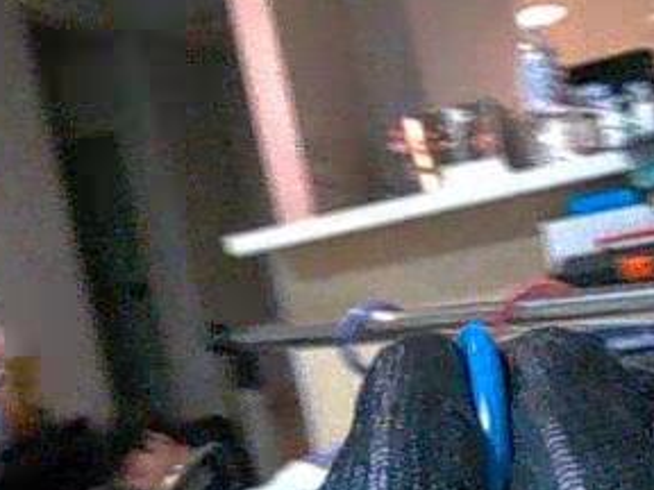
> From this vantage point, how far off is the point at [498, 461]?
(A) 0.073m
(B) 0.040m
A
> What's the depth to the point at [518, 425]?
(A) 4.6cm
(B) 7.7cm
B
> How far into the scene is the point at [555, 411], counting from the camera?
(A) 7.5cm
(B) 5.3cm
A
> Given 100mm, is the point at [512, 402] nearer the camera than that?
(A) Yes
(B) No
A
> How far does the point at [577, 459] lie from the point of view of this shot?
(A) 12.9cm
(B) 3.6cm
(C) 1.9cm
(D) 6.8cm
D
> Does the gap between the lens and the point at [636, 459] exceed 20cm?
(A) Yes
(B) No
B
